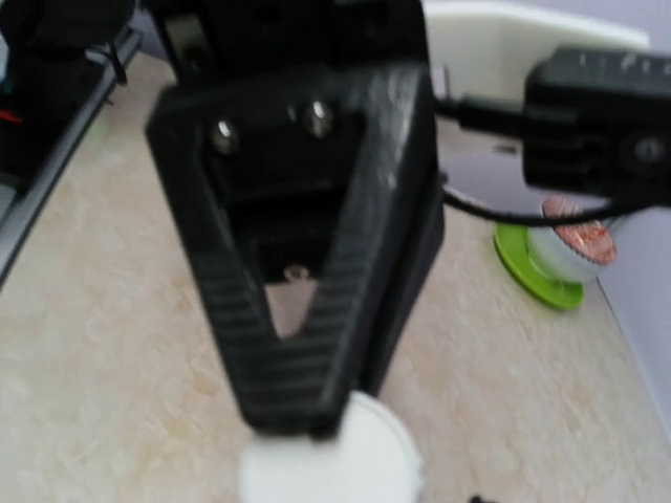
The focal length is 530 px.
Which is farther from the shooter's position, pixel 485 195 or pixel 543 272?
pixel 485 195

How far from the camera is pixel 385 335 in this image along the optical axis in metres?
0.10

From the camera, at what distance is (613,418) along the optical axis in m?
0.54

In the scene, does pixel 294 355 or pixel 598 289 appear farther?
pixel 598 289

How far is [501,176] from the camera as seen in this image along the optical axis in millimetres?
761

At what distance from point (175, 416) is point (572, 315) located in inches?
20.66

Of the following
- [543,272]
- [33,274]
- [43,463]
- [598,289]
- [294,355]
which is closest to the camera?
[294,355]

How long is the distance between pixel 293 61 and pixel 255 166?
2.6 centimetres

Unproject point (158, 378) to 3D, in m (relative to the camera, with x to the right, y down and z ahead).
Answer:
(-0.107, 0.079, 0.321)

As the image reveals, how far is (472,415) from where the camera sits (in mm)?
436

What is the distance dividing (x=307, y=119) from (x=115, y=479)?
245 millimetres

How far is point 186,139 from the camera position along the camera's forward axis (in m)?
0.11

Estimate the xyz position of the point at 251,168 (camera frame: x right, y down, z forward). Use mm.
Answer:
(-18, -18, 117)

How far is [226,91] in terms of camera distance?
11.6 cm

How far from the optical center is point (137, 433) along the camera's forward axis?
11.43 inches

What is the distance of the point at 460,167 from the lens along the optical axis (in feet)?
2.45

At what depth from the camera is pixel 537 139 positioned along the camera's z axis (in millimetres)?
126

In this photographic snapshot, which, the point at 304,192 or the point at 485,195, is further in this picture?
the point at 485,195

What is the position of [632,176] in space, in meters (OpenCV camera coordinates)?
(0.076, -0.019, 0.124)

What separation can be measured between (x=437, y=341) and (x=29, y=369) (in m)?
0.34

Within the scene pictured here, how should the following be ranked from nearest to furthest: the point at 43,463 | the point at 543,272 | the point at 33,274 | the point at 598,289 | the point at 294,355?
the point at 294,355, the point at 43,463, the point at 33,274, the point at 543,272, the point at 598,289

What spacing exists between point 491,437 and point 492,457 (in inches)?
0.75

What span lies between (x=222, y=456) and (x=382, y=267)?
25.6 centimetres
